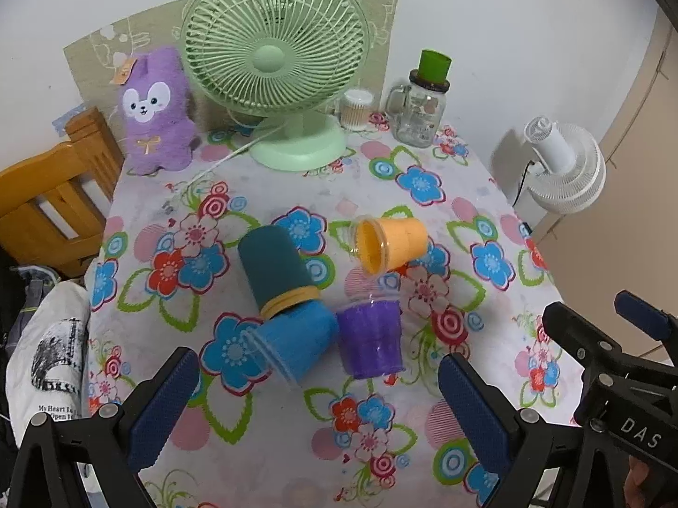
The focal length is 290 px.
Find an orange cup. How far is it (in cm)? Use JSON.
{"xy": [388, 243], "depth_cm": 30.3}
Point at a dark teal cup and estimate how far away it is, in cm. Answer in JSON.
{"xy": [273, 266], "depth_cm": 30.0}
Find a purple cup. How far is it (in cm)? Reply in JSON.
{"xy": [370, 339], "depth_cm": 26.1}
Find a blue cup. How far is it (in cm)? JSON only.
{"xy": [290, 339], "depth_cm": 25.4}
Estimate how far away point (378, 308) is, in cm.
26.5
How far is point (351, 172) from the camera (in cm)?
44.7
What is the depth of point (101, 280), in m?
0.340
